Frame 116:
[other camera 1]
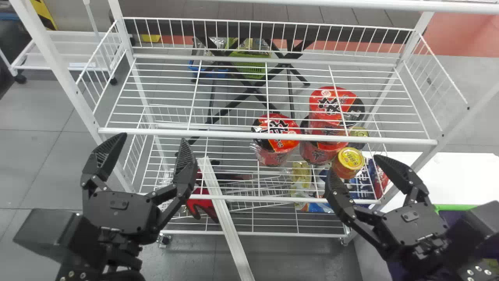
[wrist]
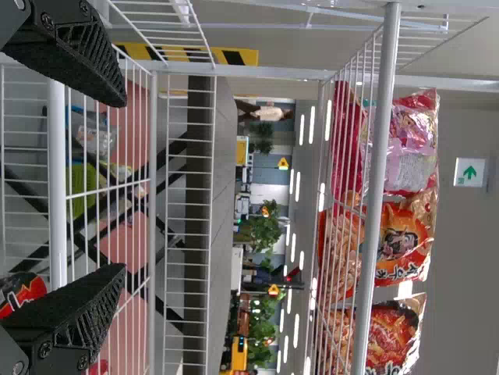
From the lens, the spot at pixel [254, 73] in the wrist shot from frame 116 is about 0.478 m away.
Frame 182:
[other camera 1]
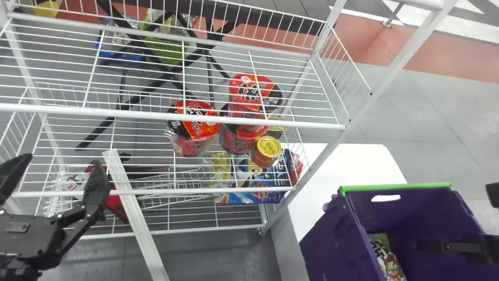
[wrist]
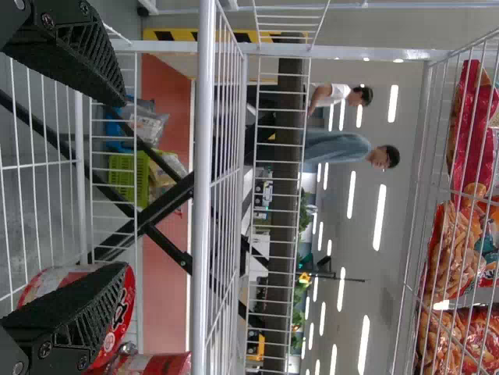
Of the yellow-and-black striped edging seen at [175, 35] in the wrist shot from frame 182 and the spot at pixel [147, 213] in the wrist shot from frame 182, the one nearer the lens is the spot at pixel [147, 213] in the wrist shot from frame 182.
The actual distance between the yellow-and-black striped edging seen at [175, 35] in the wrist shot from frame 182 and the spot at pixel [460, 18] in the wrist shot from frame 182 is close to 1.285 m.
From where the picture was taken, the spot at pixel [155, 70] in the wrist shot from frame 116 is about 0.491 m away.
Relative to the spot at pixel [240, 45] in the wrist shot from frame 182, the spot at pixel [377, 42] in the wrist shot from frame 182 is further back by 0.918 m.
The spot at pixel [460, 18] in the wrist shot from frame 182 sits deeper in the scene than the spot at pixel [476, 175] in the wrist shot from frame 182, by 0.974 m.
